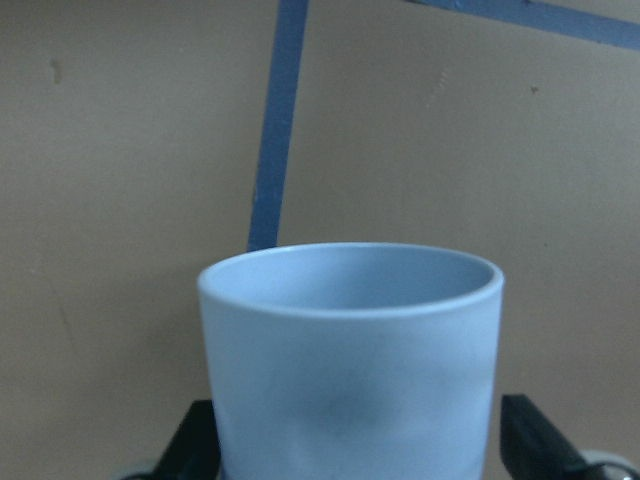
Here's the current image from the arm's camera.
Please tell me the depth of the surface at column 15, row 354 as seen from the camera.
The camera sees the surface at column 15, row 354 at a depth of 15.2 centimeters.
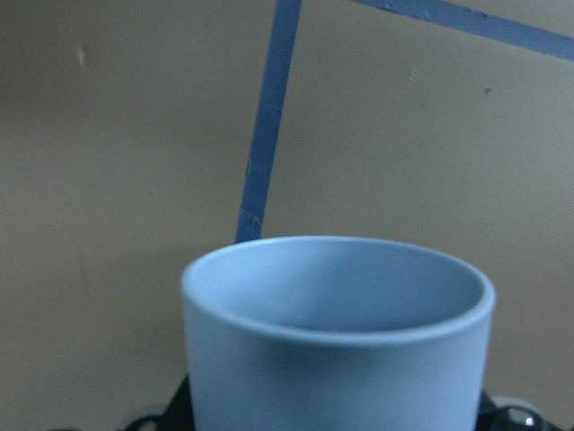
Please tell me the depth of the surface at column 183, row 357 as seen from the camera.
The camera sees the surface at column 183, row 357 at a depth of 17.0 centimeters.
